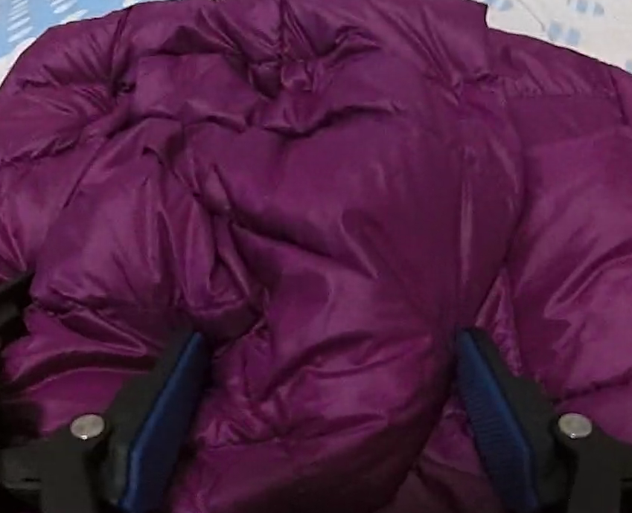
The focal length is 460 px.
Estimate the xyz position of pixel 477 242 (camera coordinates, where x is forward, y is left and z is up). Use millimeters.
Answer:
(112, -41, 3)

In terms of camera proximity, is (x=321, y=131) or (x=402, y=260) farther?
(x=321, y=131)

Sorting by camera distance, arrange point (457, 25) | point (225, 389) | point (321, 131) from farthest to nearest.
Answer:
1. point (457, 25)
2. point (321, 131)
3. point (225, 389)

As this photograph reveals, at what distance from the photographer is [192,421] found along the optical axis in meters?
0.098

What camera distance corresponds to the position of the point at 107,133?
0.159 m

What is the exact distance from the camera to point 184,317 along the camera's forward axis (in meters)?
0.113

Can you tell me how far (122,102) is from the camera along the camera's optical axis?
169mm

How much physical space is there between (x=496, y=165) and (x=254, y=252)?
0.235 feet

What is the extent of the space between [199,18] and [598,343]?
18.6 cm

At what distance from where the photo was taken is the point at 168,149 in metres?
0.135

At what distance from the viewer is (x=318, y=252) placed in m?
0.107

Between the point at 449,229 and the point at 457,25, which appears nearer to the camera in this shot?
the point at 449,229

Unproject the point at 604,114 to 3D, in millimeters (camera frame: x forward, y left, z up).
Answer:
(141, -109, 52)

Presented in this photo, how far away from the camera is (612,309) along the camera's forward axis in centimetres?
9.5

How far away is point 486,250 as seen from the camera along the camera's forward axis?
0.112 metres

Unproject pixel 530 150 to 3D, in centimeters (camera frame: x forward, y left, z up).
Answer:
(13.0, -6.8, 3.3)

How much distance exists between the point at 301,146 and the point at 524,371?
0.085 meters

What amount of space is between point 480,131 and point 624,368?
81 mm

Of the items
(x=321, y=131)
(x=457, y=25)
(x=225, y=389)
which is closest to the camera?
(x=225, y=389)

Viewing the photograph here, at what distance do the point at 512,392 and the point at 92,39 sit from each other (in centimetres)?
21.4

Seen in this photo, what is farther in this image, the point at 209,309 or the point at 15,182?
the point at 15,182

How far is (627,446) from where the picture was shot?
67mm

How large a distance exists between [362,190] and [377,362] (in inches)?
1.61
